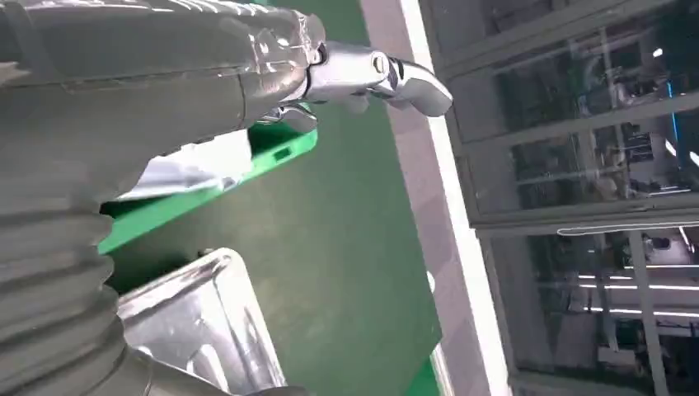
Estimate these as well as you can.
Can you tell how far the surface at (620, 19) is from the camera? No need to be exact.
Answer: 1.84 m.
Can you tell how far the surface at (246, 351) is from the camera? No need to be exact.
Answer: 0.30 m.
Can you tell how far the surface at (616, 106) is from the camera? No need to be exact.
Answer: 1.93 m.
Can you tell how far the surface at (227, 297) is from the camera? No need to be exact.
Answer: 0.30 m.
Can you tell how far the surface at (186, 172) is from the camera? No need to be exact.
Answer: 0.23 m.
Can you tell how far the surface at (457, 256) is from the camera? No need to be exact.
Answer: 2.35 m.
